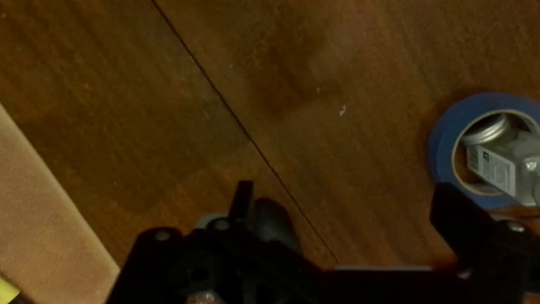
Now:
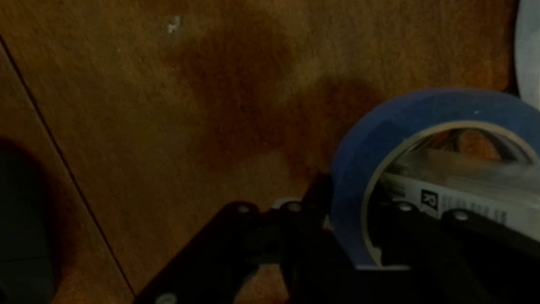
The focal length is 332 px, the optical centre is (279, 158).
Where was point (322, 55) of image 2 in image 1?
[437, 99]
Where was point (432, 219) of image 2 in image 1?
on the gripper
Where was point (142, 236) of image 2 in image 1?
[343, 234]
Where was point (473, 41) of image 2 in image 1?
out of view
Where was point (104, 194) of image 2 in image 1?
[318, 214]
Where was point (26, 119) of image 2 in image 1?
[273, 184]
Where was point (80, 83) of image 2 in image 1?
[297, 157]
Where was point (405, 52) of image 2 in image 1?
[496, 79]
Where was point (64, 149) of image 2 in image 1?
[294, 194]
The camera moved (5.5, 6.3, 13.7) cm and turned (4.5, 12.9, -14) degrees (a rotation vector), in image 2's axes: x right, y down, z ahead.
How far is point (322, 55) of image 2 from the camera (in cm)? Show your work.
In image 1: (437, 99)
Lens distortion: small
Without the rotation = (437, 99) rotated by (-4.5, -12.9, 14) degrees = (358, 157)
Disparity in y = 157 - 55 = 102 px
Pixels from centre = 157 - 158 = -1 px
Depth = (focal length * move down - pixels from centre * move ahead) / disparity = (332 * 6.3 - (-1) * 13.7) / 102 = (2091.6 - (-13.7)) / 102 = 2105.3 / 102 = 20.6 cm
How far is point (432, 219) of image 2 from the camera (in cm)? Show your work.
In image 1: it moves with the camera, so can't triangulate
Estimated depth ≈ 12.5 cm
